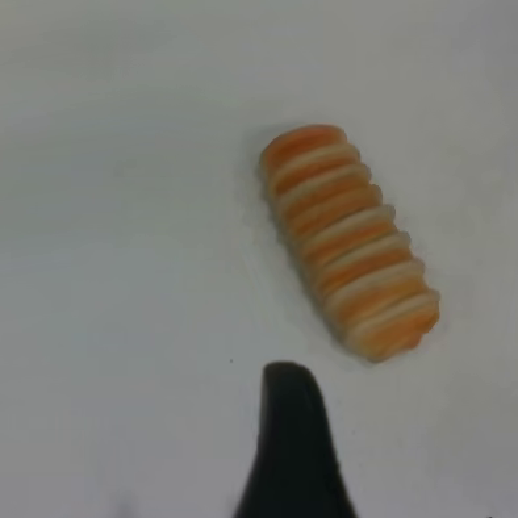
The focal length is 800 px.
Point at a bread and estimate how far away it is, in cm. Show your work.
Pixel: (363, 274)
Opposite edges: (290, 132), (404, 348)
Size in pixels = sqrt((404 - 290)^2 + (348 - 132)^2) = 244 px
Real size: about 14.6 cm
Depth = focal length * real size / size in pixels = 800 * 14.6 / 244 = 47.9 cm
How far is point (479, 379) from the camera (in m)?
0.476
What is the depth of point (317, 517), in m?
0.086
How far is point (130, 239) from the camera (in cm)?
50.9
